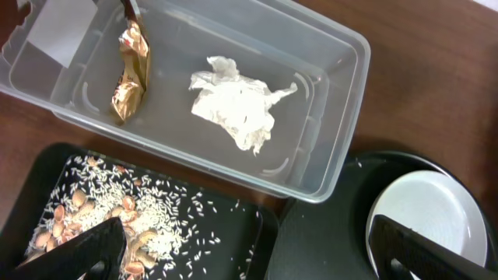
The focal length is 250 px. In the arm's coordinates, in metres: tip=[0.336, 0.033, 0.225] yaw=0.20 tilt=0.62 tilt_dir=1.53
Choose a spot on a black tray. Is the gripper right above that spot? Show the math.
Black tray: at (244, 229)
Spot straight below the gripper: (216, 192)
Offset right in the picture ≈ 0.038 m
Offset up in the picture ≈ -0.046 m
Picture right, in the arm's axes = (cos(yaw), sin(yaw)) = (cos(0.20), sin(0.20)) = (0.980, 0.199)
Picture up, in the arm's axes = (-sin(yaw), cos(yaw)) = (-0.199, 0.980)
Move = offset right × picture right + offset up × picture up = 0.038 × (0.980, 0.199) + (-0.046) × (-0.199, 0.980) = (0.046, -0.038) m
Target = tip + move = (0.336, 0.033) + (0.046, -0.038) = (0.382, -0.005) m
Distance to move = √(0.046² + (-0.038)²) = 0.060 m
Lined up (within 0.02 m)? 0.060 ≥ 0.02, so no
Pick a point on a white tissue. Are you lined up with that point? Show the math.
White tissue: at (236, 99)
Spot straight below the gripper: (216, 192)
Offset right in the picture ≈ 0.016 m
Offset up in the picture ≈ 0.110 m
Picture right, in the arm's axes = (cos(yaw), sin(yaw)) = (cos(0.20), sin(0.20)) = (0.980, 0.199)
Picture up, in the arm's axes = (-sin(yaw), cos(yaw)) = (-0.199, 0.980)
Move = offset right × picture right + offset up × picture up = 0.016 × (0.980, 0.199) + 0.110 × (-0.199, 0.980) = (-0.006, 0.111) m
Target = tip + move = (0.336, 0.033) + (-0.006, 0.111) = (0.330, 0.144) m
Distance to move = √((-0.006)² + 0.111²) = 0.111 m
Lined up (within 0.02 m)? 0.111 ≥ 0.02, so no
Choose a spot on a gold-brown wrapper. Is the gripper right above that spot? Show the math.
Gold-brown wrapper: at (130, 90)
Spot straight below the gripper: (216, 192)
Offset right in the picture ≈ -0.105 m
Offset up in the picture ≈ 0.117 m
Picture right, in the arm's axes = (cos(yaw), sin(yaw)) = (cos(0.20), sin(0.20)) = (0.980, 0.199)
Picture up, in the arm's axes = (-sin(yaw), cos(yaw)) = (-0.199, 0.980)
Move = offset right × picture right + offset up × picture up = -0.105 × (0.980, 0.199) + 0.117 × (-0.199, 0.980) = (-0.126, 0.094) m
Target = tip + move = (0.336, 0.033) + (-0.126, 0.094) = (0.210, 0.127) m
Distance to move = √((-0.126)² + 0.094²) = 0.157 m
Lined up (within 0.02 m)? 0.157 ≥ 0.02, so no
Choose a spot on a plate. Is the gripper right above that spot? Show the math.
Plate: at (426, 201)
Spot straight below the gripper: (216, 192)
Offset right in the picture ≈ 0.309 m
Offset up in the picture ≈ -0.012 m
Picture right, in the arm's axes = (cos(yaw), sin(yaw)) = (cos(0.20), sin(0.20)) = (0.980, 0.199)
Picture up, in the arm's axes = (-sin(yaw), cos(yaw)) = (-0.199, 0.980)
Move = offset right × picture right + offset up × picture up = 0.309 × (0.980, 0.199) + (-0.012) × (-0.199, 0.980) = (0.305, 0.050) m
Target = tip + move = (0.336, 0.033) + (0.305, 0.050) = (0.641, 0.083) m
Distance to move = √(0.305² + 0.050²) = 0.309 m
Lined up (within 0.02 m)? 0.309 ≥ 0.02, so no
